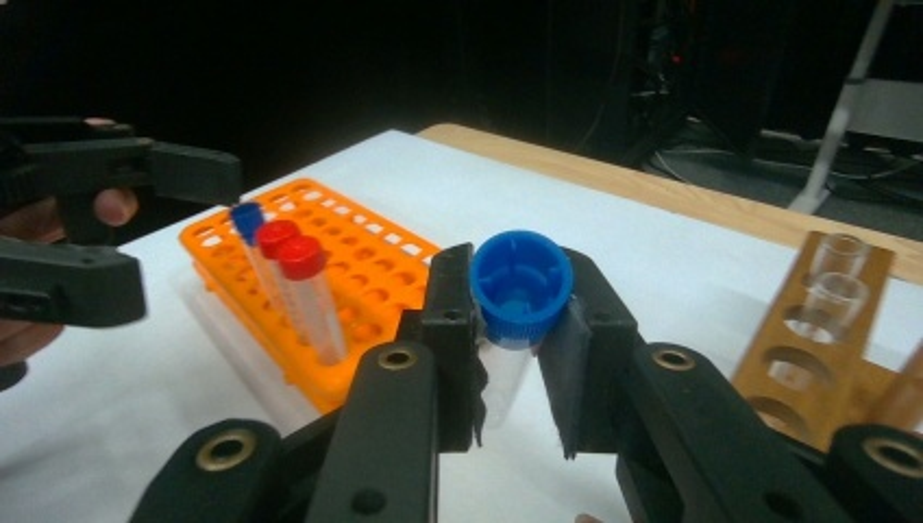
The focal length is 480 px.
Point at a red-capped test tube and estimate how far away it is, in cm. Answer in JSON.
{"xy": [303, 258], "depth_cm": 20.5}
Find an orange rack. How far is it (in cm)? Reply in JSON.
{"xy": [379, 256], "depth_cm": 32.9}
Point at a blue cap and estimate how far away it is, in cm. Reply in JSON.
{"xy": [249, 219], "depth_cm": 23.6}
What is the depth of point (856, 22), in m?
1.562
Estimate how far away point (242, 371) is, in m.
0.317
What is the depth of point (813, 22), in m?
1.606
